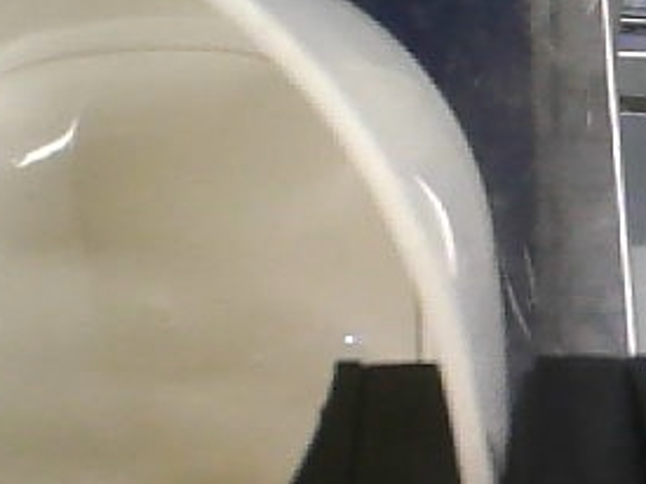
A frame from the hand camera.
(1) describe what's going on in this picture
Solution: a close-up of black gripper fingers on either side of the rim of a smooth, off-white container, with a dark blue surface behind it.
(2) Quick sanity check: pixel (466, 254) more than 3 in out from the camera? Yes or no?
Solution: Yes.
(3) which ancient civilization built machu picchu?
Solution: the inca
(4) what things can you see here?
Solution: a shiny off-white container, two black gripper fingers, a dark blue surface and a grey strip.
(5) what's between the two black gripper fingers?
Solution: the rim of the off-white container
